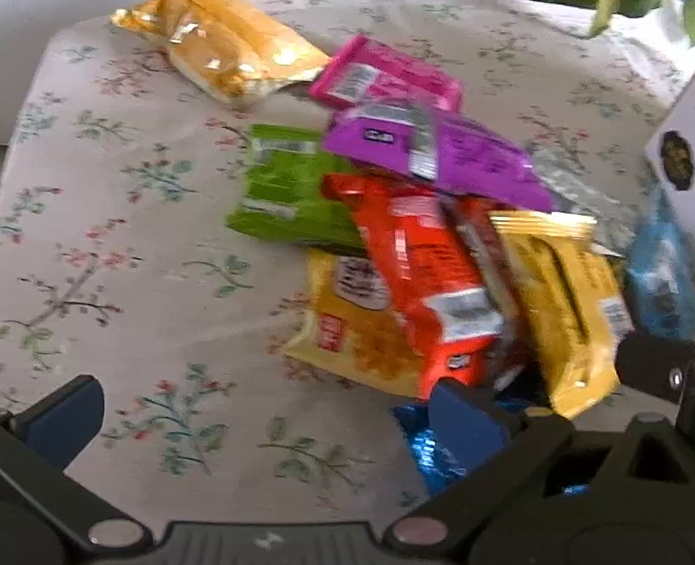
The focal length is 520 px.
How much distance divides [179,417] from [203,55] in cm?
20.3

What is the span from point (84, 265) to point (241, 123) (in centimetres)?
12.1

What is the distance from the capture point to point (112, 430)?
18.9 centimetres

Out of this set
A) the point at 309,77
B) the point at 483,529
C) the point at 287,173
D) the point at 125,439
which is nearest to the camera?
the point at 483,529

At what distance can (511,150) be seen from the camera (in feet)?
0.68

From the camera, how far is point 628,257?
22.5 centimetres

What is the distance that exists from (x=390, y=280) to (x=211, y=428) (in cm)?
9.2

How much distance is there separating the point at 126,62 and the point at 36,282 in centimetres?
17.4

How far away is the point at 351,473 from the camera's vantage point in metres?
0.20

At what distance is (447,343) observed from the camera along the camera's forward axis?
0.18m

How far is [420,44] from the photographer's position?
1.135 feet

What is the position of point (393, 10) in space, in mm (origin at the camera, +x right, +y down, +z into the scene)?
(43, -213, 369)

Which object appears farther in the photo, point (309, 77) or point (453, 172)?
point (309, 77)

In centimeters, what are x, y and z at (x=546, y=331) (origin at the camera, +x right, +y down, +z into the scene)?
(7.8, 1.9, 19.0)

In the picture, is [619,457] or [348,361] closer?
[619,457]

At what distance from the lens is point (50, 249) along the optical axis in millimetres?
225

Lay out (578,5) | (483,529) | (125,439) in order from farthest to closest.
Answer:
(578,5), (125,439), (483,529)

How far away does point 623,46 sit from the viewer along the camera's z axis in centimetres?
40.5

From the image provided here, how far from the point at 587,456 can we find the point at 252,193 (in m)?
0.18

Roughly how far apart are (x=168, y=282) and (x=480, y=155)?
0.15 m

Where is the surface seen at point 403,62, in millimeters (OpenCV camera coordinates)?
(38, -137, 304)

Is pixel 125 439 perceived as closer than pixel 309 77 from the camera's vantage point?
Yes

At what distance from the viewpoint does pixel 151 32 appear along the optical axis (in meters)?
0.29
